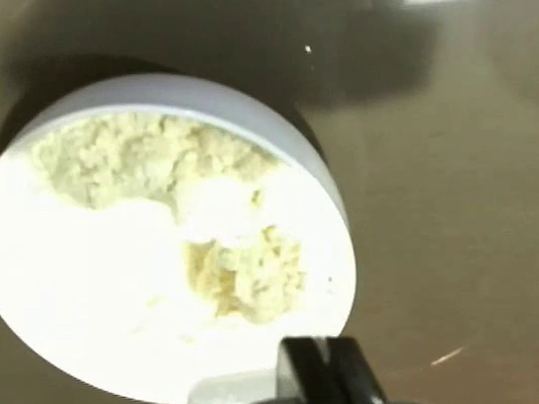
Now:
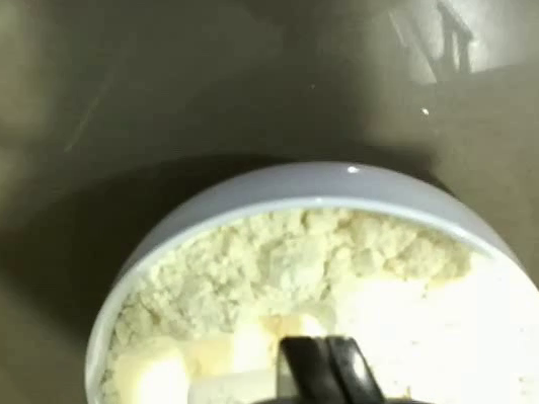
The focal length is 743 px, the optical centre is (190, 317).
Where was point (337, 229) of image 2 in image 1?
[189, 135]
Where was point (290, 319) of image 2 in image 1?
[142, 204]
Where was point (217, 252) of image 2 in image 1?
[88, 140]
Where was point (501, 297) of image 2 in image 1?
[308, 208]
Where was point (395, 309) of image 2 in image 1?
[228, 208]
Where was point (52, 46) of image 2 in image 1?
out of view
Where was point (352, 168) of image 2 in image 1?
[206, 85]
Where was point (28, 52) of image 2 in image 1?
out of view
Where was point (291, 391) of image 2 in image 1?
on the gripper
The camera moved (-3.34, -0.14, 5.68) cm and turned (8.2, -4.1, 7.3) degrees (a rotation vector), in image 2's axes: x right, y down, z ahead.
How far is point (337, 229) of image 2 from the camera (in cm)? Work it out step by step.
Same point in image 1: (189, 135)
Lens distortion: small
Corrected for the turn = (189, 135) rotated by (-8.2, 4.1, -7.3) degrees = (226, 242)
Shift in x = 226 - 337 = -111 px
Pixels from centre = 226 - 190 = 36 px
Depth = (focal length * move right - pixels from centre * move ahead) / shift = (743 * (-3.34) - 36 * 5.68) / (-111) = (-2481.62 - 204.48) / (-111) = -2686.1 / (-111) = 24.2 cm
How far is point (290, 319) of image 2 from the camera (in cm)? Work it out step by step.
Same point in image 1: (142, 204)
Lens distortion: small
Corrected for the turn = (142, 204) rotated by (-8.2, 4.1, -7.3) degrees = (188, 315)
Shift in x = 188 - 290 = -102 px
Pixels from centre = 188 - 190 = -2 px
Depth = (focal length * move right - pixels from centre * move ahead) / shift = (743 * (-3.34) - (-2) * 5.68) / (-102) = (-2481.62 - (-11.36)) / (-102) = -2470.26 / (-102) = 24.2 cm
